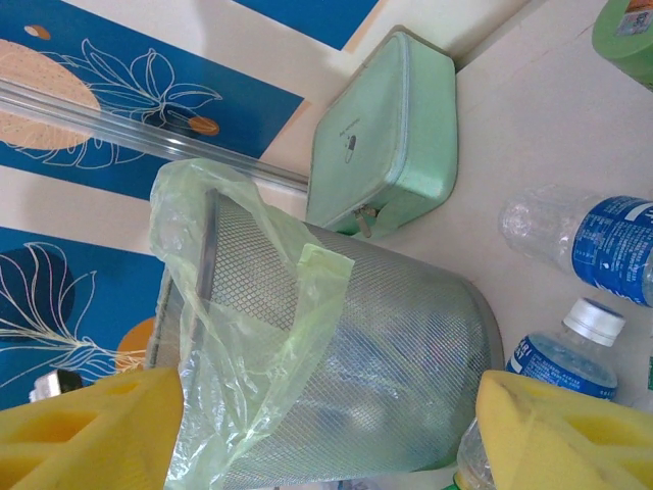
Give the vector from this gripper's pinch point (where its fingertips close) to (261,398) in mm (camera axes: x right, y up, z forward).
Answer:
(-39, -59, 147)

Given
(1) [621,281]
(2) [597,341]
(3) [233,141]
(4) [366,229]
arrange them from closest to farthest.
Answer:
(1) [621,281] < (2) [597,341] < (4) [366,229] < (3) [233,141]

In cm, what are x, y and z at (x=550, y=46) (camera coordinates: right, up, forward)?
(22.5, 19.8, 39.6)

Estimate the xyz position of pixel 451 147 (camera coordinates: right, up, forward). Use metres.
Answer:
(0.151, 0.116, 0.474)

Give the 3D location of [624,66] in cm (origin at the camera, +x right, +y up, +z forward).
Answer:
(17.2, 10.2, 22.7)

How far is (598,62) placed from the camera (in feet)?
1.135

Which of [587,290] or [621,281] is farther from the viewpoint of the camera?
[587,290]

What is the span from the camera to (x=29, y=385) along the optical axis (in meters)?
0.645

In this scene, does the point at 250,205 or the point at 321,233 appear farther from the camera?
the point at 321,233

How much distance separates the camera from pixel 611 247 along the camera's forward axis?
24.1 cm

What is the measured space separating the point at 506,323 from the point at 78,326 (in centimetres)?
68.5

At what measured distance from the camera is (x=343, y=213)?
536 mm

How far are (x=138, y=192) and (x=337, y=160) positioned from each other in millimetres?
433

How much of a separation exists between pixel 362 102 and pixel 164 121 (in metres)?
0.430

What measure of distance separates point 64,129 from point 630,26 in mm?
854

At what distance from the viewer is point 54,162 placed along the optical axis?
0.734 meters

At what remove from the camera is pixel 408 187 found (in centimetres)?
45.7

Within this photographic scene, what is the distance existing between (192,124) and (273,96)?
19.8cm

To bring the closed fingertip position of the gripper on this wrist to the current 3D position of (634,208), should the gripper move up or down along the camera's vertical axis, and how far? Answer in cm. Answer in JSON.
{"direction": "up", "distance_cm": 5.6}

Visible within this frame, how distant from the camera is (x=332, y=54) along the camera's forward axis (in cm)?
57.5

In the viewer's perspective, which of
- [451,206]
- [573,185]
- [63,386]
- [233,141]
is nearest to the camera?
[573,185]

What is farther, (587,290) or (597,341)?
(587,290)

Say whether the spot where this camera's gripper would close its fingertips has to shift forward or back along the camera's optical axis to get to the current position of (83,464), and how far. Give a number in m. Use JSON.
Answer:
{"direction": "back", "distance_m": 0.036}

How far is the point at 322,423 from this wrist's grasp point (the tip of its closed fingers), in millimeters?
208

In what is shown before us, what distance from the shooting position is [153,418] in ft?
0.263

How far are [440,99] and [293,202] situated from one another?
0.505m

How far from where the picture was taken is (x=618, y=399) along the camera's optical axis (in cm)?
27.5
